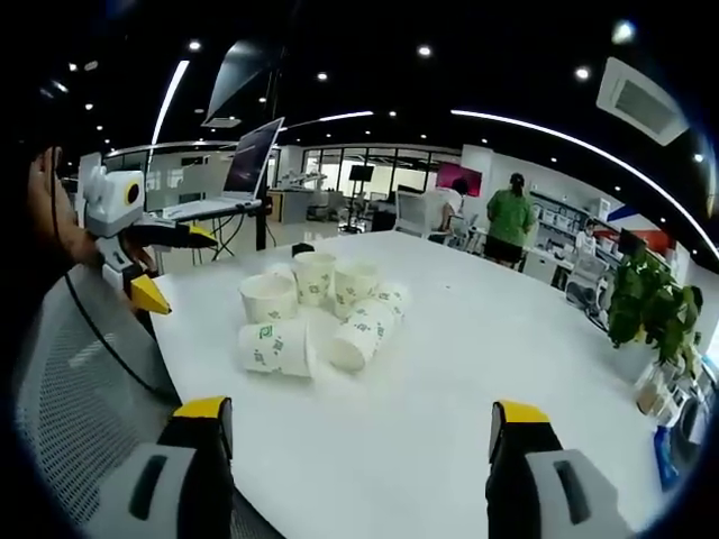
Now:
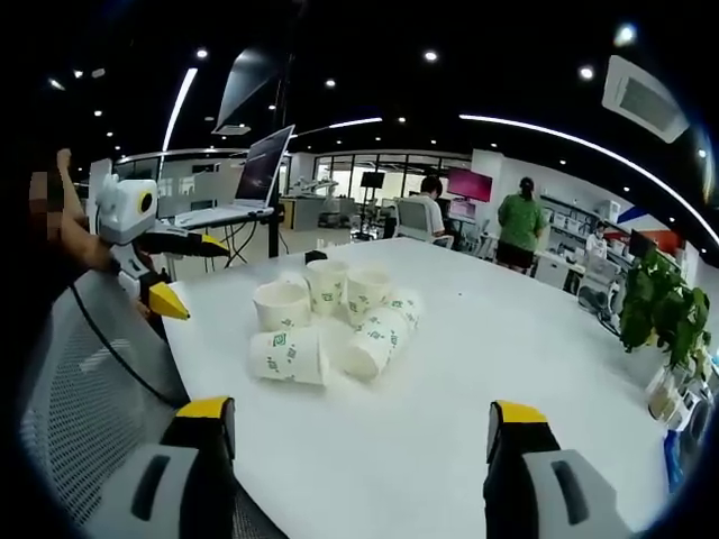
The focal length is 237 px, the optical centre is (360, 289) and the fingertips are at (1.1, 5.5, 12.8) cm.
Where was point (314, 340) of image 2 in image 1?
[301, 332]
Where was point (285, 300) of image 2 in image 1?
[272, 292]
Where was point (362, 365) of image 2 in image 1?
[349, 357]
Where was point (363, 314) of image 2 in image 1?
[350, 306]
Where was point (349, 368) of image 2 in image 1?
[336, 360]
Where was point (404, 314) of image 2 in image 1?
[391, 307]
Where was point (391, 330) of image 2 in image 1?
[378, 322]
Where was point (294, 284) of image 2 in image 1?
[281, 276]
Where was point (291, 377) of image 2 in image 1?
[278, 370]
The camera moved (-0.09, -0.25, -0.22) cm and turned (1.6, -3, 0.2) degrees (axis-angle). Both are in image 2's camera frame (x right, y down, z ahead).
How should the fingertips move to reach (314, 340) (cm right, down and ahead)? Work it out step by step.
Match in image 1: (301, 332)
Lens distortion: small
With the camera's turn undone = (301, 332) rotated by (-1.6, 3, -0.2) degrees = (314, 339)
Parallax in y = 339 − 340 = -1 px, too small to triangulate
Estimated depth ≈ 24.2 cm
Right of the camera ≈ -4.8 cm
Down from the camera ≈ 5.4 cm
From the fingertips = (right, down, depth) − fingertips = (-4.8, 5.4, 24.2) − (1.1, 5.5, 12.8) = (-5.9, -0.1, 11.4) cm
Between the fingers? no
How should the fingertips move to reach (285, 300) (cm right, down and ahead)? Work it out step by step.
Match in image 1: (272, 292)
Lens distortion: small
With the camera's turn undone = (272, 292) rotated by (-1.6, 3, -0.2) degrees = (286, 299)
Parallax in x = 286 − 285 = 1 px, too small to triangulate
Estimated depth ≈ 31.4 cm
Right of the camera ≈ -10.3 cm
Down from the camera ≈ 1.5 cm
From the fingertips = (right, down, depth) − fingertips = (-10.3, 1.5, 31.4) − (1.1, 5.5, 12.8) = (-11.4, -4.0, 18.6) cm
Between the fingers? no
